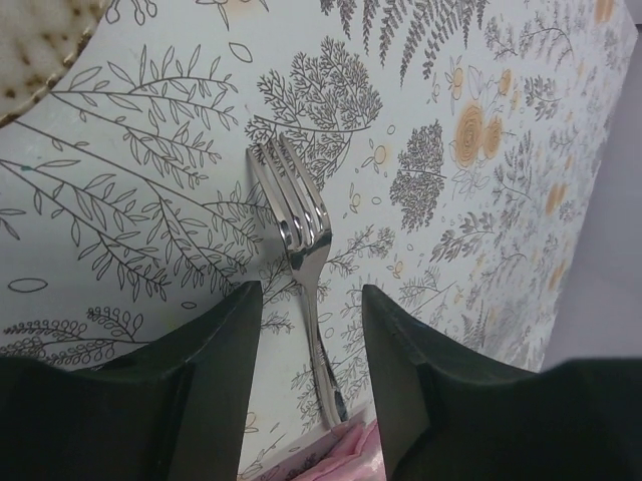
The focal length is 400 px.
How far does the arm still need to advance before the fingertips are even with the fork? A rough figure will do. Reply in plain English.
Along the gripper's pointing direction, the fork lies ahead of the fingertips by 18 millimetres.
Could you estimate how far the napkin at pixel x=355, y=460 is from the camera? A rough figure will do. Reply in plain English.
The camera's distance to the napkin comes out to 205 millimetres.
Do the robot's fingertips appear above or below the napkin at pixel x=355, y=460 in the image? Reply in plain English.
The robot's fingertips appear above the napkin at pixel x=355, y=460 in the image.
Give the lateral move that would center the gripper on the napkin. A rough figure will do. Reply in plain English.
The side offset from the fingertips to the napkin works out to 24 millimetres to the right.
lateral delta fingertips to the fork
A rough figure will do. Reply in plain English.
The arm's lateral step to align the jaws with the fork is 3 millimetres to the left.
